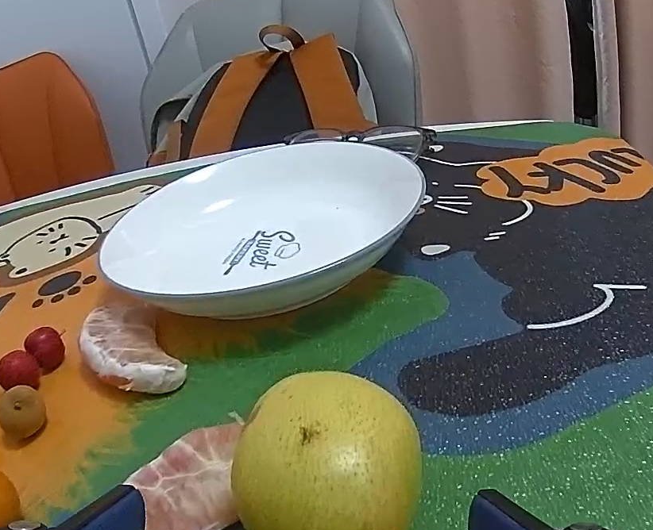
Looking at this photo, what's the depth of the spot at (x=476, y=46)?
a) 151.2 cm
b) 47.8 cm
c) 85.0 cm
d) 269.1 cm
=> a
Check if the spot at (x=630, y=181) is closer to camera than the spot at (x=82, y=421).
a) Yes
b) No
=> b
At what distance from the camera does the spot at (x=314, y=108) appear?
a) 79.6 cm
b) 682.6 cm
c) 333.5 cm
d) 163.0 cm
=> a
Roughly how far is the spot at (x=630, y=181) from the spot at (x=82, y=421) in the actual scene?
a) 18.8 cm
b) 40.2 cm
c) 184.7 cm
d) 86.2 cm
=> b
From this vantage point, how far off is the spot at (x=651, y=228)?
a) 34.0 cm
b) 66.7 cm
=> a
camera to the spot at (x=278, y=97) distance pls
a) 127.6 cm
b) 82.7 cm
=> b
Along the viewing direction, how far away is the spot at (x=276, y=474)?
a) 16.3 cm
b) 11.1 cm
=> a
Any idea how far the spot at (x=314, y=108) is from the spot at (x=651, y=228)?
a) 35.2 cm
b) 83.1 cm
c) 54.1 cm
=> c
